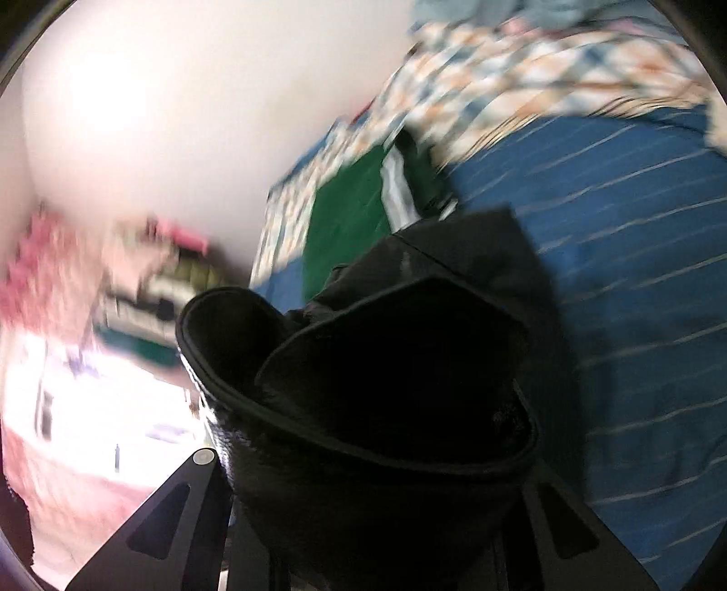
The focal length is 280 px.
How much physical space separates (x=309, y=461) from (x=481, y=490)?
0.041 m

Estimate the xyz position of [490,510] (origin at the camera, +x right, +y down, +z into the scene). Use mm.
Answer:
(32, 49, 54)

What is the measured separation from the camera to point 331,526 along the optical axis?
0.053 m

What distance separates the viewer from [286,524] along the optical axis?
0.054m

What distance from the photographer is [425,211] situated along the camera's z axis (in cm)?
33.8

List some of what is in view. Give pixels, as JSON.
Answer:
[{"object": "sheet", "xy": [636, 273]}, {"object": "checked cloth", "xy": [545, 82]}, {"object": "jacket", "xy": [386, 409]}]

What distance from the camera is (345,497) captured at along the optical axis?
0.054m

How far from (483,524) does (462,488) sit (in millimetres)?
18

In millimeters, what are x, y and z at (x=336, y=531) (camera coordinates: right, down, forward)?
(-7, 51, 53)

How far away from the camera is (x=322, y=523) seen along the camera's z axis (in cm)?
5.3

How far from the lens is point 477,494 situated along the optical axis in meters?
0.054

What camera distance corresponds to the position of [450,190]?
352mm

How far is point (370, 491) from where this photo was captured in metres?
0.054
